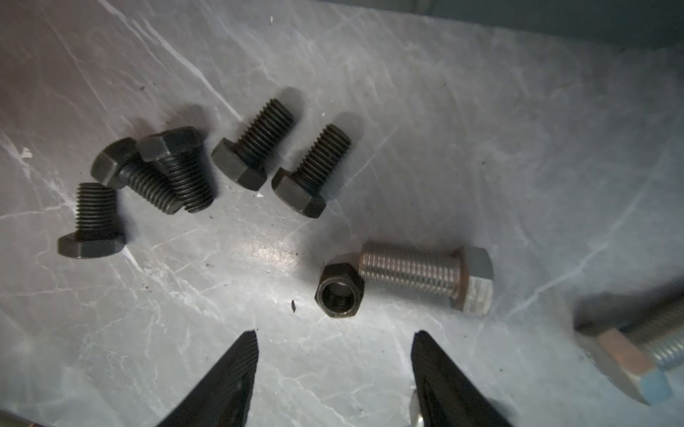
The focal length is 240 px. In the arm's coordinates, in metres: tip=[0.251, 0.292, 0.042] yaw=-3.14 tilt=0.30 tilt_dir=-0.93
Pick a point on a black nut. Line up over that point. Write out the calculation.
Black nut: at (338, 306)
Going straight down, the gripper lands at: (338, 314)
Gap right in the picture ≈ -0.001 m
Gap up in the picture ≈ 0.002 m
Picture right, in the arm's axes = (cos(yaw), sin(yaw)) = (cos(-3.14), sin(-3.14)) = (-1.000, -0.002)
Picture up, in the arm's axes = (-sin(yaw), cos(yaw)) = (0.002, -1.000)
Move = gap right × picture right + gap up × picture up = -0.001 × (-1.000, -0.002) + 0.002 × (0.002, -1.000) = (0.001, -0.002) m
Target = tip + move = (0.251, 0.292) + (0.001, -0.002) = (0.252, 0.290) m
Length of the move = √(0.001² + (-0.002)²) = 0.002 m
Lined up before moving (within 0.02 m)? 0.002 < 0.02, so yes
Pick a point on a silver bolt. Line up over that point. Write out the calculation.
Silver bolt: at (459, 276)
Going straight down, the gripper lands at: (338, 314)
Gap right in the picture ≈ 0.047 m
Gap up in the picture ≈ 0.026 m
Picture right, in the arm's axes = (cos(yaw), sin(yaw)) = (cos(-3.14), sin(-3.14)) = (-1.000, -0.002)
Picture up, in the arm's axes = (-sin(yaw), cos(yaw)) = (0.002, -1.000)
Move = gap right × picture right + gap up × picture up = 0.047 × (-1.000, -0.002) + 0.026 × (0.002, -1.000) = (-0.047, -0.026) m
Target = tip + move = (0.251, 0.292) + (-0.047, -0.026) = (0.204, 0.266) m
Length of the move = √((-0.047)² + (-0.026)²) = 0.054 m
Lined up before moving (within 0.02 m)? 0.054 ≥ 0.02, so no
